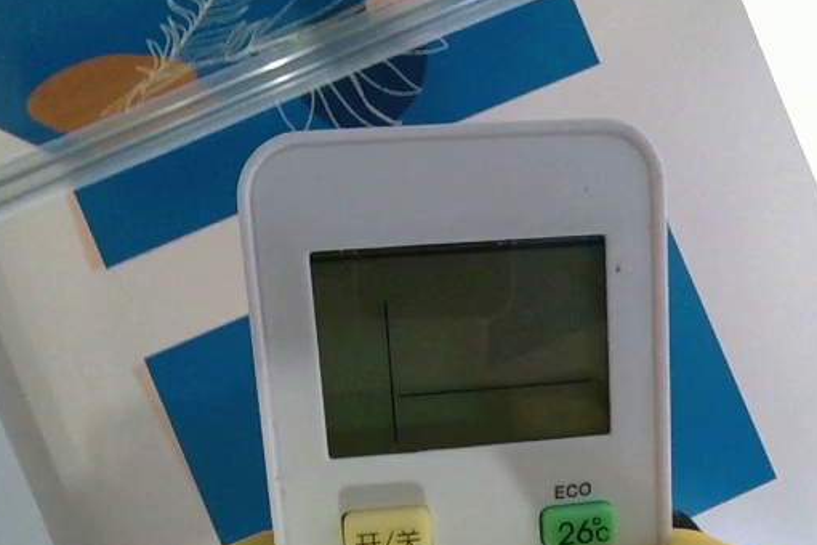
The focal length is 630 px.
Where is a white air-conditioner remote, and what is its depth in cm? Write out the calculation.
Location: (458, 355)
Endpoints: (262, 431), (666, 420)
Span in the image = sqrt((666 - 262)^2 + (431 - 420)^2) = 404 px
Real span ≈ 5.2 cm
Depth = focal length * real span / span in the image = 630 * 5.2 / 404 = 8.1 cm
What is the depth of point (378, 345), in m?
0.080
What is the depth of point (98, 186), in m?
0.715
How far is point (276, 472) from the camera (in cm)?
8.0
